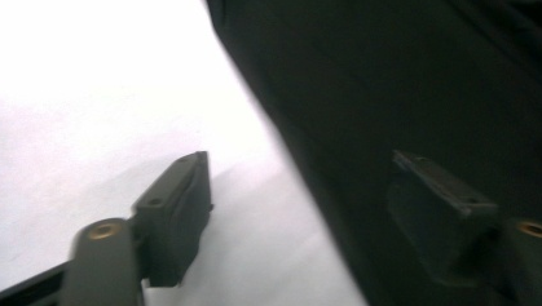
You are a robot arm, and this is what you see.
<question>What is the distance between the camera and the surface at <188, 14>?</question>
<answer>It's 6.0 in away.</answer>
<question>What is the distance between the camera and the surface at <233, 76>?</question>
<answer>It's 5.5 in away.</answer>
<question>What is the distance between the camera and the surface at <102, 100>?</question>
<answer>It's 4.8 in away.</answer>
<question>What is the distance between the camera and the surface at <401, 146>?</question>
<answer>It's 5.6 in away.</answer>
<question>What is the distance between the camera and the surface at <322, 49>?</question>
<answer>It's 6.2 in away.</answer>
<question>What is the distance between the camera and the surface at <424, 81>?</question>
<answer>It's 6.4 in away.</answer>
